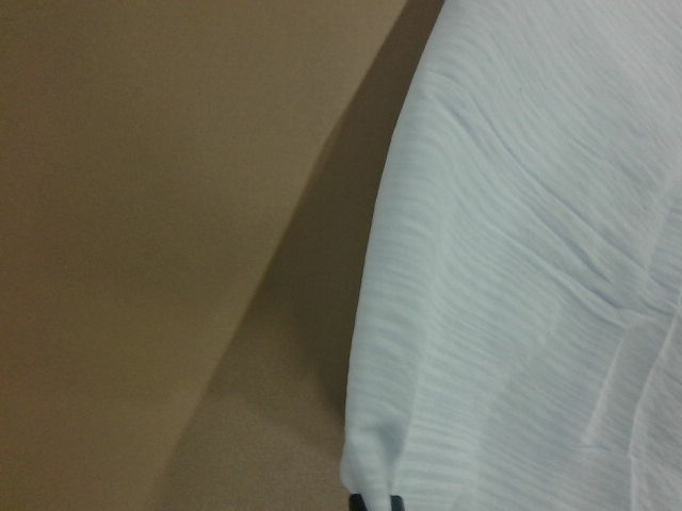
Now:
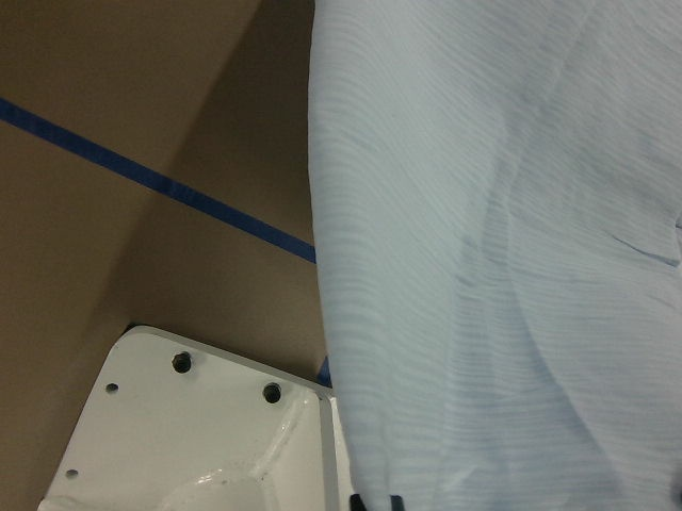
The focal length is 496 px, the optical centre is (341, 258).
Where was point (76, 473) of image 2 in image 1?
out of view
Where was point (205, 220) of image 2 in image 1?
out of view
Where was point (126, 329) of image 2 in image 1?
out of view
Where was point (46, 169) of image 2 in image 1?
out of view
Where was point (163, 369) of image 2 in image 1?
out of view
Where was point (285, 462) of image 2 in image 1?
out of view
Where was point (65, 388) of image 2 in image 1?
out of view
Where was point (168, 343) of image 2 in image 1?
out of view
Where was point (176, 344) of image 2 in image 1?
out of view
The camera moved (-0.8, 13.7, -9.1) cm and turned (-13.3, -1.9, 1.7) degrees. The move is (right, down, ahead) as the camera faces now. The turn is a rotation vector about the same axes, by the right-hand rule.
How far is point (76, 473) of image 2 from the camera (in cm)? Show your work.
Same point in image 1: out of view, so can't triangulate
Depth by eye ≈ 28.9 cm
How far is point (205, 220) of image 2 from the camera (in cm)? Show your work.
Same point in image 1: out of view, so can't triangulate
Depth by eye ≈ 28.8 cm
